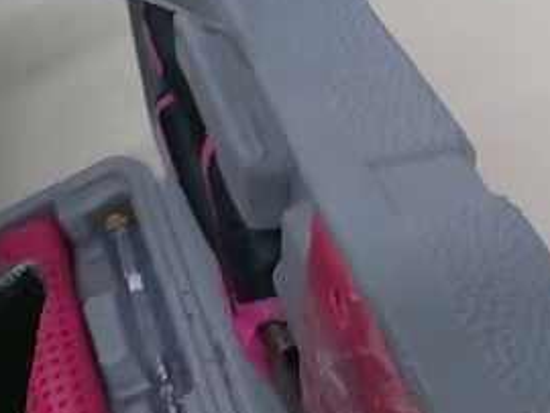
The camera is separated from the point at [337, 330] by 8.1cm.
The camera is separated from the point at [396, 271] by 7.1cm.
The camera is separated from the point at [66, 346] by 22.2cm.
The camera is separated from the point at [206, 277] by 22.8cm.
The camera is separated from the point at [365, 51] by 9.0cm.
The camera is separated from the point at [108, 383] by 22.2cm.
Straight-line distance, the point at [353, 1] to the point at [396, 271]: 3.9cm.
The distance from the camera to the point at [353, 1] is 9.6cm.
